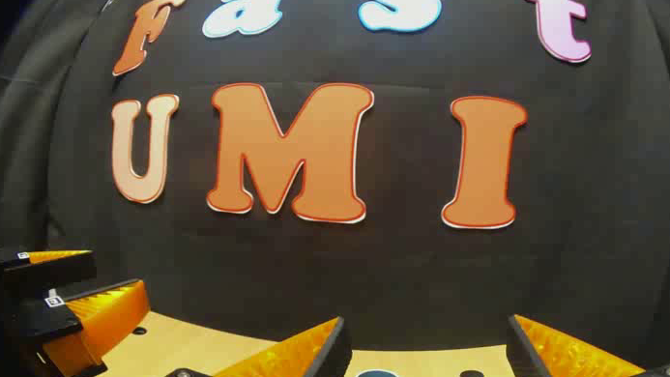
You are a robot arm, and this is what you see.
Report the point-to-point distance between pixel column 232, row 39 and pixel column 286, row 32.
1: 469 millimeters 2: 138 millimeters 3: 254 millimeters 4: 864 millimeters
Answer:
2: 138 millimeters
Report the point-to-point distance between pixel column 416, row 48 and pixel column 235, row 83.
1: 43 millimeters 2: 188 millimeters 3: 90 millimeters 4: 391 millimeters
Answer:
4: 391 millimeters
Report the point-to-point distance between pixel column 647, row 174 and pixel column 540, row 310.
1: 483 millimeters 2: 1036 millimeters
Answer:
1: 483 millimeters
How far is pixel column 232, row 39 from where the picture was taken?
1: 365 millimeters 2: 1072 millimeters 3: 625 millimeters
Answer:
3: 625 millimeters
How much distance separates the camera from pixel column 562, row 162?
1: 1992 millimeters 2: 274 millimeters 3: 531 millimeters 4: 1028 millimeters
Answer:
3: 531 millimeters
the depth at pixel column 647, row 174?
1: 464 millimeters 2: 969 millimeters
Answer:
1: 464 millimeters
